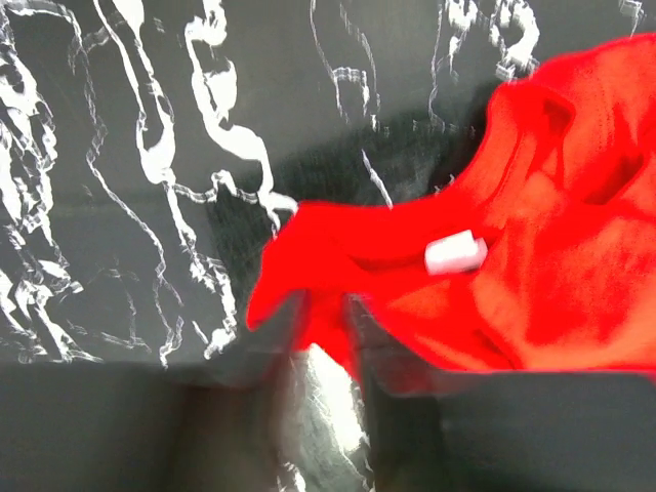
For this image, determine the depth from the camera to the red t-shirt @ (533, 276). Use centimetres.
about 16.0 centimetres
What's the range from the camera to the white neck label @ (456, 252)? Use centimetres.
about 16.7 centimetres
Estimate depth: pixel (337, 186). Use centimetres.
about 19.5 centimetres
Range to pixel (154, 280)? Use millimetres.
about 213 millimetres
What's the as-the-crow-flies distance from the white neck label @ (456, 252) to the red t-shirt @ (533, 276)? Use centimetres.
about 3.1 centimetres
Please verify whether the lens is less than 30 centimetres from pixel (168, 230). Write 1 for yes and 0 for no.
1
